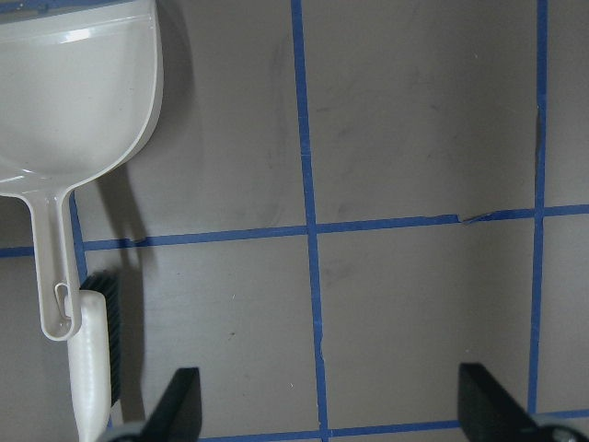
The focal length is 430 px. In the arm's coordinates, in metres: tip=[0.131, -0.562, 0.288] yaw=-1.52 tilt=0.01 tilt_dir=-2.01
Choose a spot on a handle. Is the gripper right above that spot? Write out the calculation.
Handle: pixel (58, 283)
Going straight down, the gripper lands at: (306, 247)
Offset right in the image ~ -0.215 m
Offset up in the image ~ -0.011 m
Image right, in the arm's axes = (cos(yaw), sin(yaw)) = (cos(-1.52), sin(-1.52)) = (0.051, -0.999)
Image up, in the arm's axes = (-sin(yaw), cos(yaw)) = (0.999, 0.051)
Move = offset right * image right + offset up * image up = -0.215 * (0.051, -0.999) + (-0.011) * (0.999, 0.051) = (-0.022, 0.214) m
Goal = tip + move = (0.131, -0.562) + (-0.022, 0.214) = (0.109, -0.348) m
Distance to move = sqrt((-0.022)**2 + 0.214**2) = 0.215 m
Lined up (within 0.02 m)? 0.215 >= 0.02, so no
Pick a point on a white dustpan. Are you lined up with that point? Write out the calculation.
White dustpan: pixel (80, 73)
Going straight down, the gripper lands at: (306, 247)
Offset right in the image ~ -0.216 m
Offset up in the image ~ 0.178 m
Image right, in the arm's axes = (cos(yaw), sin(yaw)) = (cos(-1.52), sin(-1.52)) = (0.051, -0.999)
Image up, in the arm's axes = (-sin(yaw), cos(yaw)) = (0.999, 0.051)
Move = offset right * image right + offset up * image up = -0.216 * (0.051, -0.999) + 0.178 * (0.999, 0.051) = (0.167, 0.225) m
Goal = tip + move = (0.131, -0.562) + (0.167, 0.225) = (0.298, -0.337) m
Distance to move = sqrt(0.167**2 + 0.225**2) = 0.280 m
Lined up (within 0.02 m)? 0.280 >= 0.02, so no
